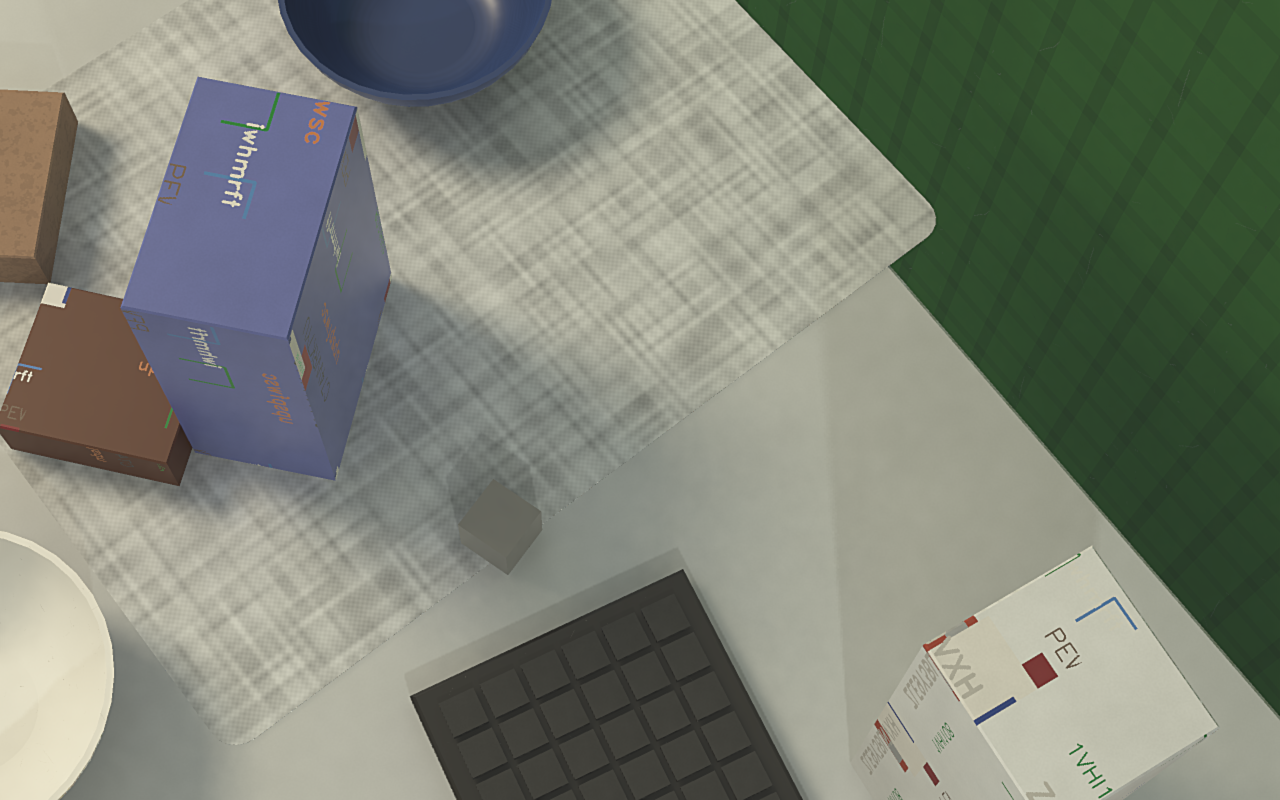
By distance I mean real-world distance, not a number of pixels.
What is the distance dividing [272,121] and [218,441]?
0.531 ft

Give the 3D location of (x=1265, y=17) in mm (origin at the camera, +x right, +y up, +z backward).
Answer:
(344, 211, -1078)

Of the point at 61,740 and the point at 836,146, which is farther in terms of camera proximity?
the point at 836,146

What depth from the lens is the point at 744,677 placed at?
0.85 meters

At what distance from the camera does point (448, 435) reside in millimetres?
888

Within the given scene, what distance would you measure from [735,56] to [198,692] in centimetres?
39.9

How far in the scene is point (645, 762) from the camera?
2.683ft

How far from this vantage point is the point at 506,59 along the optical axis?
3.086ft

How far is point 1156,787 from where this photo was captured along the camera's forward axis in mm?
837

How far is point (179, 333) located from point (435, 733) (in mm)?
202

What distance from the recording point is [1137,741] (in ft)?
2.12

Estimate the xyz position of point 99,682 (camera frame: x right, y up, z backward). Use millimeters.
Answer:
(-225, -117, -814)

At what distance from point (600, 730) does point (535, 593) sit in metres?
0.07

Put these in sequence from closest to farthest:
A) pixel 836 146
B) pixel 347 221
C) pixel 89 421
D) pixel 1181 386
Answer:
pixel 347 221
pixel 89 421
pixel 836 146
pixel 1181 386

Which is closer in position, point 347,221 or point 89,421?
point 347,221

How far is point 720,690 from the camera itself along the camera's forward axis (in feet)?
2.72

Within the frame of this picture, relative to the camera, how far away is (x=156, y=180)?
0.93 metres

